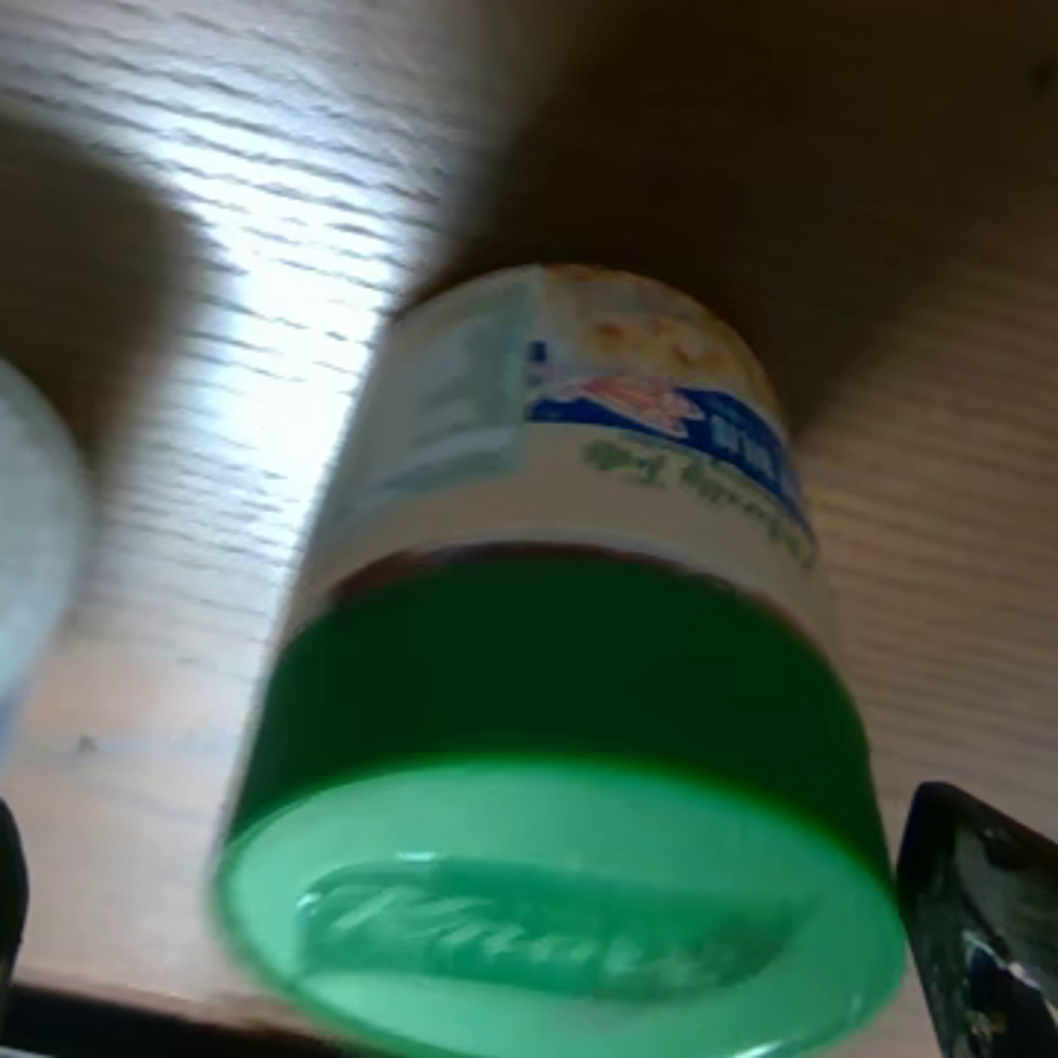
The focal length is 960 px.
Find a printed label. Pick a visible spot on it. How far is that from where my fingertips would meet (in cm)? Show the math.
Where the fingertips would meet: pixel (441, 875), depth ≈ 9.5 cm
Printed label: pixel (565, 424), depth ≈ 10.2 cm
Ahead = object depth - fingertip depth = 10.2 - 9.5 = 0.7 cm
Right of the fingertips ≈ 1.3 cm
Down from the fingertips ≈ -4.6 cm
Straight-line distance = √(ahead² + right² + down²) = √(0.7² + 1.3² + (-4.6)²) = 4.8 cm
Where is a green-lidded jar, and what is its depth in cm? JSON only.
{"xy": [553, 865], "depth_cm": 8.0}
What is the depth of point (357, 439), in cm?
12.2
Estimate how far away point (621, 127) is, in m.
0.120
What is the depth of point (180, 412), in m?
0.159
